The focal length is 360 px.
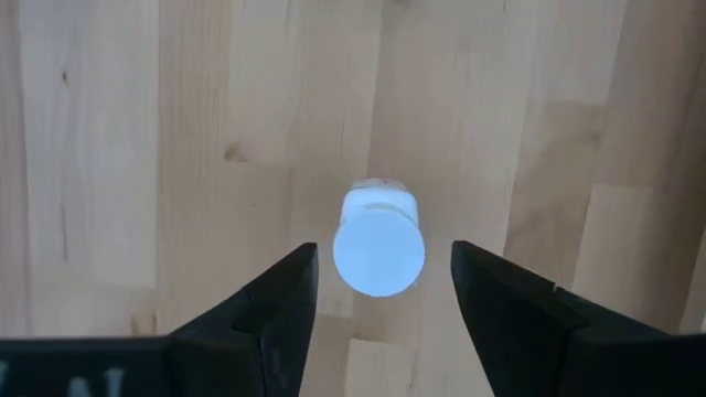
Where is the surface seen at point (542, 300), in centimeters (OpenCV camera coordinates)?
(3.6, 2.0, 6.8)

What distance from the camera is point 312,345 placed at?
0.833 ft

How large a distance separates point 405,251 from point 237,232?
0.452ft

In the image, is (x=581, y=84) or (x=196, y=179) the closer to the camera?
(x=581, y=84)

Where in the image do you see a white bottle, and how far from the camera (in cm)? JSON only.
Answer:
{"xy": [378, 245], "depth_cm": 15.2}

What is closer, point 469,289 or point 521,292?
point 521,292

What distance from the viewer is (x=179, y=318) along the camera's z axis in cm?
26.0

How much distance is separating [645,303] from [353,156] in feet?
0.696

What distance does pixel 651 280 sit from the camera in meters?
0.227

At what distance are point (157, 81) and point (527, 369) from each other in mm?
257

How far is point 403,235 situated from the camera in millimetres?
151

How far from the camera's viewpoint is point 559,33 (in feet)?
0.688

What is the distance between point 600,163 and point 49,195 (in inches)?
14.69

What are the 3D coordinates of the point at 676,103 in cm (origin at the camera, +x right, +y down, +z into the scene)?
(19.2, -5.6, 21.0)

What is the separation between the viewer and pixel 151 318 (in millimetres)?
262

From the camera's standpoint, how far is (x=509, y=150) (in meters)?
0.222

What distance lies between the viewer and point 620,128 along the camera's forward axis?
21.5 centimetres

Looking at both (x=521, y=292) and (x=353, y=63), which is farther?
(x=353, y=63)
